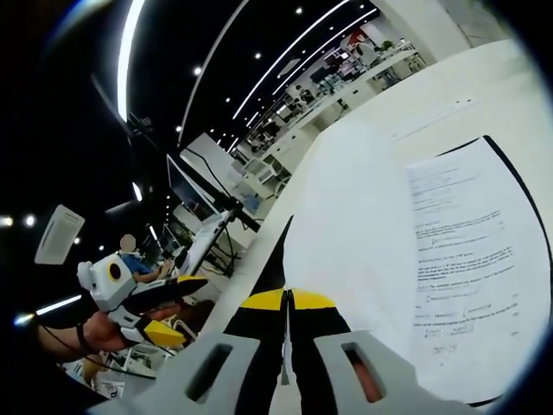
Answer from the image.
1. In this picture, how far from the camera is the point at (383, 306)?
14.2 cm
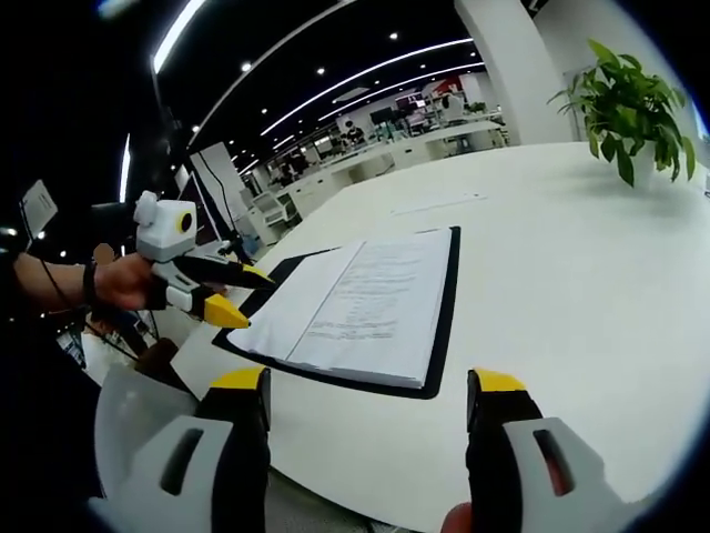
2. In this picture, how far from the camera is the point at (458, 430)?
14.9 cm
